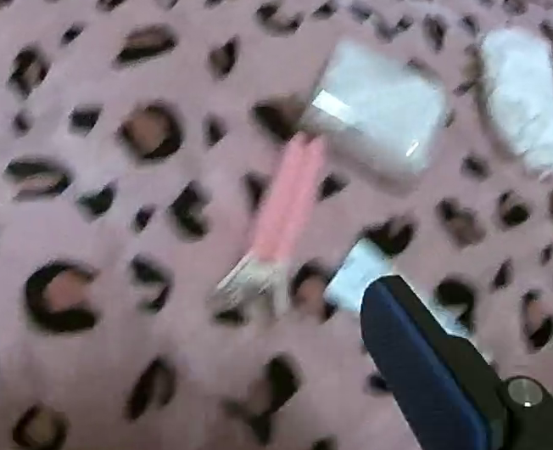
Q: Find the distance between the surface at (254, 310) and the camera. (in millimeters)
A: 247 millimeters
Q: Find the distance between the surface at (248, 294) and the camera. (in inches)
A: 9.5 inches
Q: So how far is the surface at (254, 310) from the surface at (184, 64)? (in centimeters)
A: 14.9 centimeters
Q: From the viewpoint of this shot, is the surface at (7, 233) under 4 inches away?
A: No
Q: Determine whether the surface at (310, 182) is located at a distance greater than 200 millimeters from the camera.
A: Yes
